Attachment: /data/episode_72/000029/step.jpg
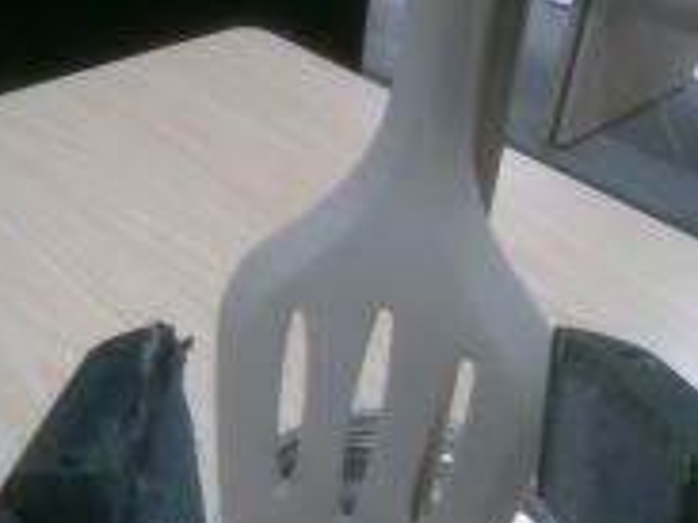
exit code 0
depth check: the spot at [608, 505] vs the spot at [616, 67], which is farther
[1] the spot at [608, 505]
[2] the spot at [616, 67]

2

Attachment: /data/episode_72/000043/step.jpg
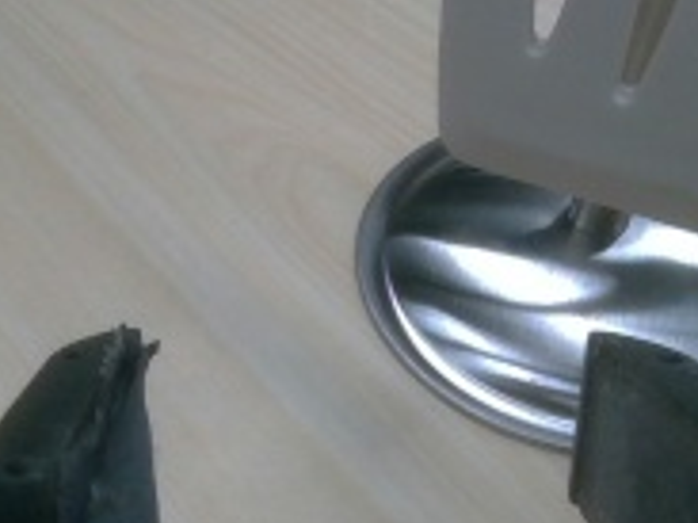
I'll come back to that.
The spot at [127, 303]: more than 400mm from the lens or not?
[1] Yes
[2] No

2

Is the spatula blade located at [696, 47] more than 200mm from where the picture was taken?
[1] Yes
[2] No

2

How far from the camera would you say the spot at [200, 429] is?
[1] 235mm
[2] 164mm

1

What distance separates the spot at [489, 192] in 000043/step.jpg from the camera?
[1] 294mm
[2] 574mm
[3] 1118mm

1

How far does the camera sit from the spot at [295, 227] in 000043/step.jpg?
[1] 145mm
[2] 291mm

2

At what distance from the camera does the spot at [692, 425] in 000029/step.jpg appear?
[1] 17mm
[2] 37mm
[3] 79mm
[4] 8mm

3

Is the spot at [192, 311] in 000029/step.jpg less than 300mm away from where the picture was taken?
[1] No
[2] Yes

1

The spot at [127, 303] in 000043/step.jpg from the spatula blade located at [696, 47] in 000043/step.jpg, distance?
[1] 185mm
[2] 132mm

1

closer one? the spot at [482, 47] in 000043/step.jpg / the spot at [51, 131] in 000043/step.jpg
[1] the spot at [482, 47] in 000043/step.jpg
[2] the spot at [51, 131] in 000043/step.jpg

1

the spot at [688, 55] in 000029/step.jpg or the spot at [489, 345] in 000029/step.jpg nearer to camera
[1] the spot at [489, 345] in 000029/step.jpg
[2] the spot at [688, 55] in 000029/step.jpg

1

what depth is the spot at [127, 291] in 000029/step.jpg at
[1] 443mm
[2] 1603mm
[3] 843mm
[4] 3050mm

1

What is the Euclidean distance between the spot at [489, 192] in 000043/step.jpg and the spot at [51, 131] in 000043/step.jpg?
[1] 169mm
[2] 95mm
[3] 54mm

1

